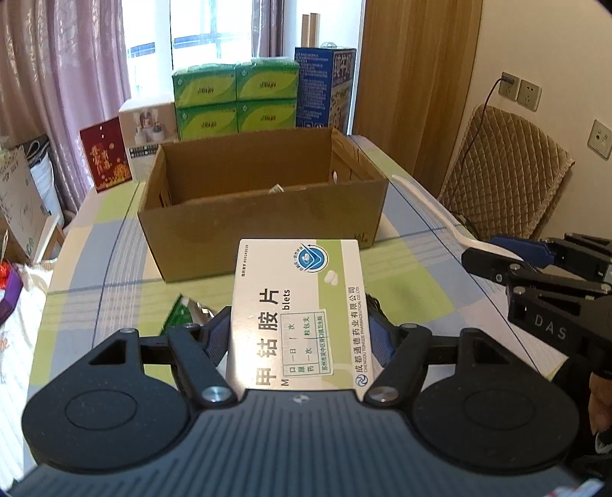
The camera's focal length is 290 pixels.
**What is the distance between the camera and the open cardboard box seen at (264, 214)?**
35.2 centimeters

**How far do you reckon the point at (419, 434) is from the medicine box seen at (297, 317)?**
8.4 centimeters

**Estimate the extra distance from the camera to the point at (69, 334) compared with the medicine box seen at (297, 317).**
16.2 centimeters

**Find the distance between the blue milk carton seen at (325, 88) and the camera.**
54.4 centimeters

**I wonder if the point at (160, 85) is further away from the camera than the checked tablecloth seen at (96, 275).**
Yes

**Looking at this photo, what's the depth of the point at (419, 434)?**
4.8 centimeters

